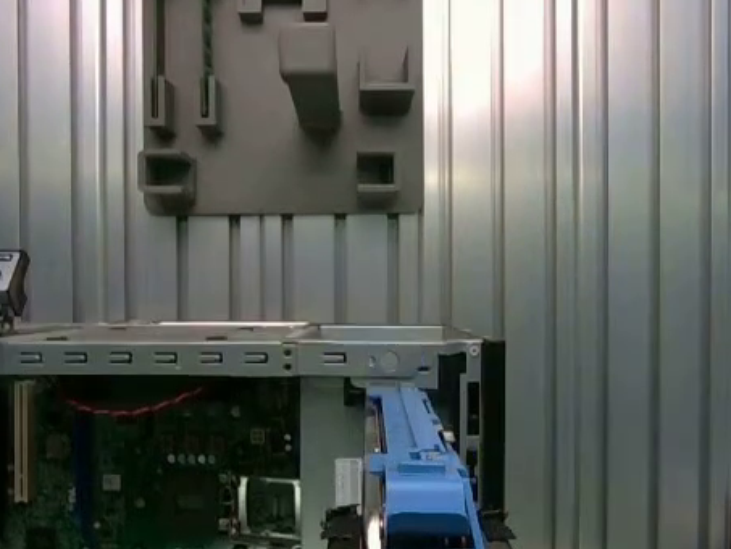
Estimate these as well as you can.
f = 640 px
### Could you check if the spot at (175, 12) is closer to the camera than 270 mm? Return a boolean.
false

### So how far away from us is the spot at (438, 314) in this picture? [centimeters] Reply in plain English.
Seen from the camera, the spot at (438, 314) lies at a depth of 48.1 cm.

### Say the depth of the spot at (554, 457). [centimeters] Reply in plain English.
The spot at (554, 457) has a depth from the camera of 47.9 cm.

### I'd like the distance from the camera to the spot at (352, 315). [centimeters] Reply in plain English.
Relative to the camera, the spot at (352, 315) sits at a depth of 48.0 cm.

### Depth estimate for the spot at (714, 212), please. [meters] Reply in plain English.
The spot at (714, 212) appears at a camera distance of 0.484 m.

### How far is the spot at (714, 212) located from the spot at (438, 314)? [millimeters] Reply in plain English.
The Euclidean distance from the spot at (714, 212) to the spot at (438, 314) measures 225 mm.

